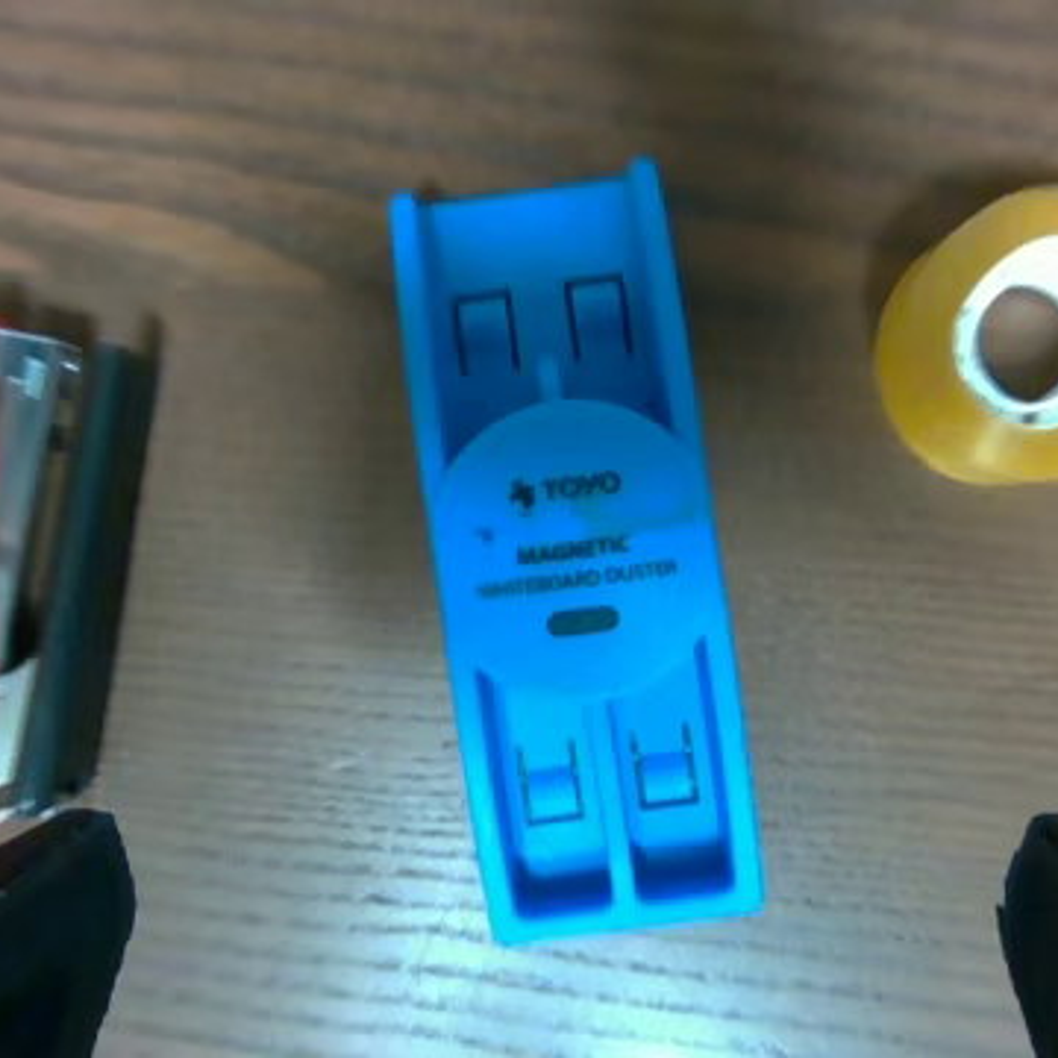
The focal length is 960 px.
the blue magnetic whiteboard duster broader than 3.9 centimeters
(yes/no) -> Yes.
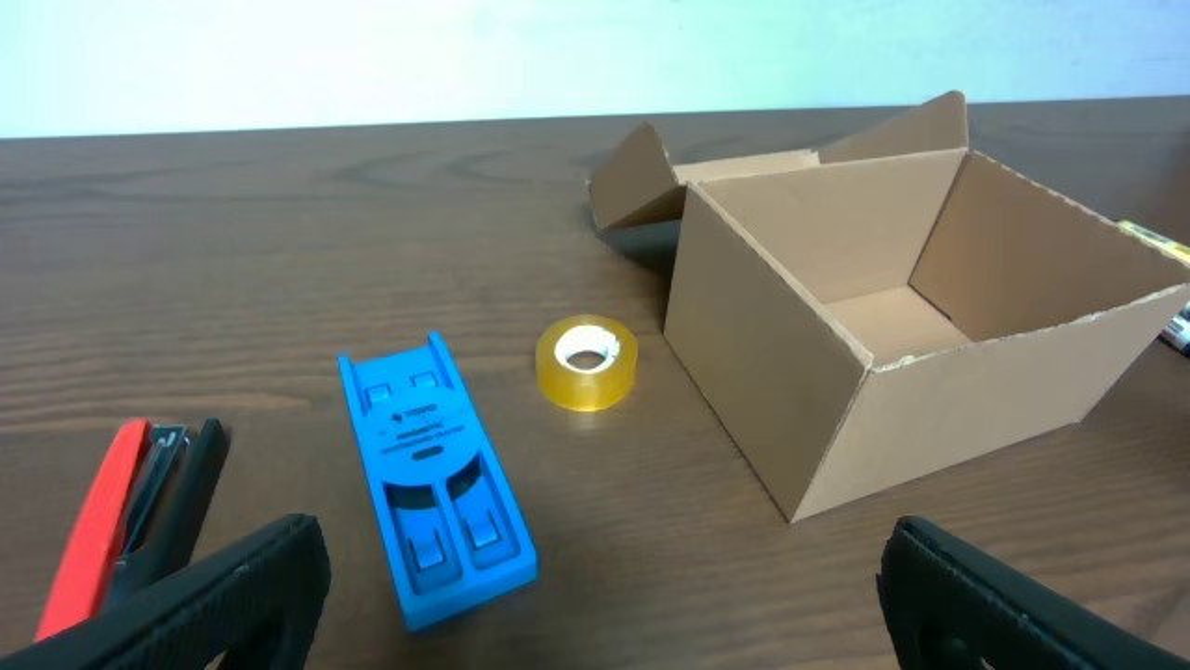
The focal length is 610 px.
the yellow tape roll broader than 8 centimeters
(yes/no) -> No.
